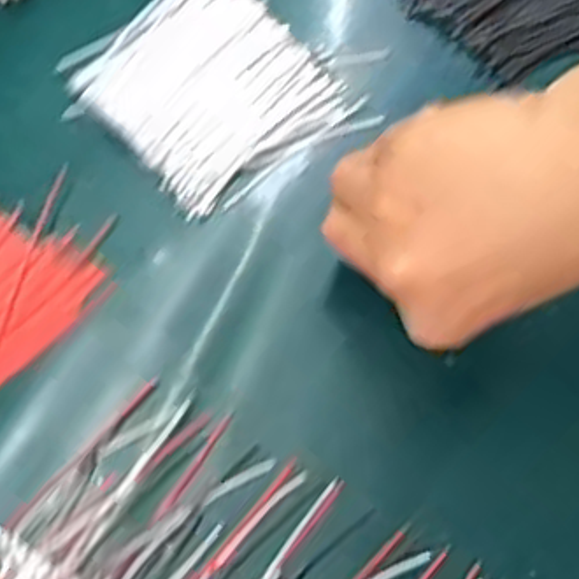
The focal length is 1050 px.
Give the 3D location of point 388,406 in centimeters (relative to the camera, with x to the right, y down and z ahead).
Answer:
(3.9, 4.6, 41.2)

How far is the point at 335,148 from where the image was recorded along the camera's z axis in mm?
452

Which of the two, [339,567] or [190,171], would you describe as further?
[190,171]

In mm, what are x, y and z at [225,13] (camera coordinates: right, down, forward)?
(-28, -120, 459)

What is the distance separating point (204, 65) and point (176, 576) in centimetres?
21.3

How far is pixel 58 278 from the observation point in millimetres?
423

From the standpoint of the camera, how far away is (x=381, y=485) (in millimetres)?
403

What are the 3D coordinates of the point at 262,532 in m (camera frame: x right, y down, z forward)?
(-0.010, 0.093, 0.399)

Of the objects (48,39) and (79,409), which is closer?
(79,409)

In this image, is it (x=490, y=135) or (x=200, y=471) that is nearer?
(x=490, y=135)

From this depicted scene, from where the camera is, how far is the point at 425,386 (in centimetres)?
41.6

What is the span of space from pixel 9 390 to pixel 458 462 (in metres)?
0.18

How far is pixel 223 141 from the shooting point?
446 mm

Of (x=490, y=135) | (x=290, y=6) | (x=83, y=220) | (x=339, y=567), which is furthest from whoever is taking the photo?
(x=290, y=6)

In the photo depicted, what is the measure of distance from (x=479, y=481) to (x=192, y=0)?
9.49 inches

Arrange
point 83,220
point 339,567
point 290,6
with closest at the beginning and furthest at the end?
point 339,567 < point 83,220 < point 290,6

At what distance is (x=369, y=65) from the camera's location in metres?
0.47

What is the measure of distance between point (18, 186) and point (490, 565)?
9.57 inches

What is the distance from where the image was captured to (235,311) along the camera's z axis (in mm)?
427

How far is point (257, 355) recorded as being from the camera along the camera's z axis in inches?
16.45

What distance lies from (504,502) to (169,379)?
0.14m

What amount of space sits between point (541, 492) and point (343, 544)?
8.1cm

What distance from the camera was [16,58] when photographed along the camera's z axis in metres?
0.47
